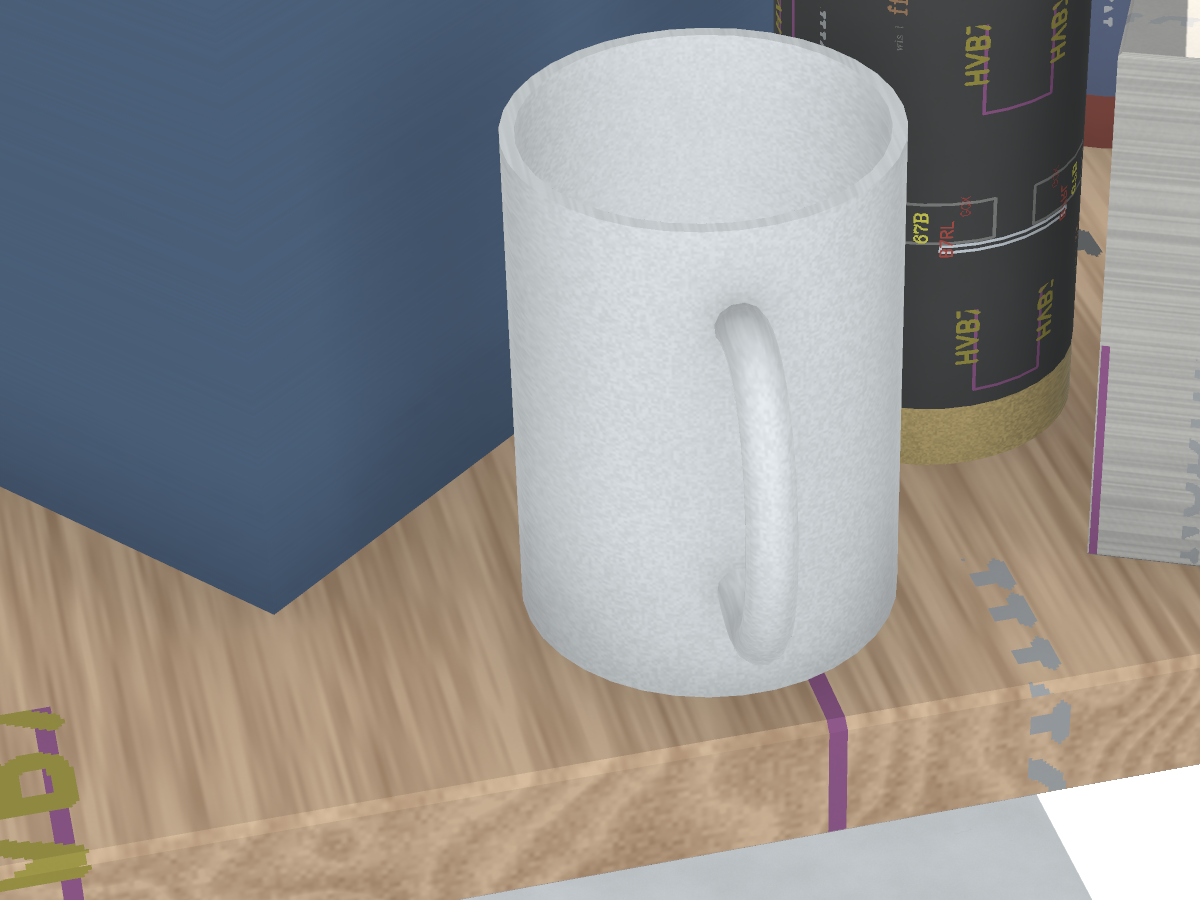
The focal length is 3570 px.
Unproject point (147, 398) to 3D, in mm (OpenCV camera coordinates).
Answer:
(-94, -11, 742)

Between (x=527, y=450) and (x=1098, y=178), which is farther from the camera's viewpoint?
(x=1098, y=178)

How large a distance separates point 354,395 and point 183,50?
98mm

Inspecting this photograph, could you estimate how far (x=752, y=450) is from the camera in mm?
653

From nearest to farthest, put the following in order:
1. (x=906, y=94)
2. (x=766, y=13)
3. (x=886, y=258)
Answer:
(x=886, y=258), (x=906, y=94), (x=766, y=13)

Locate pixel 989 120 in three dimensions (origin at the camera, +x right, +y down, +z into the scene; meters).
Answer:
(0.081, -0.068, 0.741)

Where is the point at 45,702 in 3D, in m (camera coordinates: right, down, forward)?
(-0.113, 0.052, 0.729)

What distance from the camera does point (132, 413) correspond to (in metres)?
0.748

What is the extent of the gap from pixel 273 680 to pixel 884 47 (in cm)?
18.0

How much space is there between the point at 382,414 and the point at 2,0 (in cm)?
12.0

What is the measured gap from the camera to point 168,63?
26.96 inches

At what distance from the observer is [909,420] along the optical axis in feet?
2.568

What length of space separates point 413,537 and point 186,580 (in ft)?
0.163

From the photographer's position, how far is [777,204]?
2.436 ft

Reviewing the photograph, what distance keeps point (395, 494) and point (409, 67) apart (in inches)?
3.92

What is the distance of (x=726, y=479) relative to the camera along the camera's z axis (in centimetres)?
69.3

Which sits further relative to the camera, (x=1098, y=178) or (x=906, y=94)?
(x=1098, y=178)

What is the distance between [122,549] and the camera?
77.2 centimetres

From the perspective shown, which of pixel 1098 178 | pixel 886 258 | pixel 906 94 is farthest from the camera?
pixel 1098 178

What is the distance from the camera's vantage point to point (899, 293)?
2.305 feet

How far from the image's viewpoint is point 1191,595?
2.453 ft

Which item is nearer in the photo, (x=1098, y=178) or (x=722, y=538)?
(x=722, y=538)

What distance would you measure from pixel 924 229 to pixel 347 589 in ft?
0.472
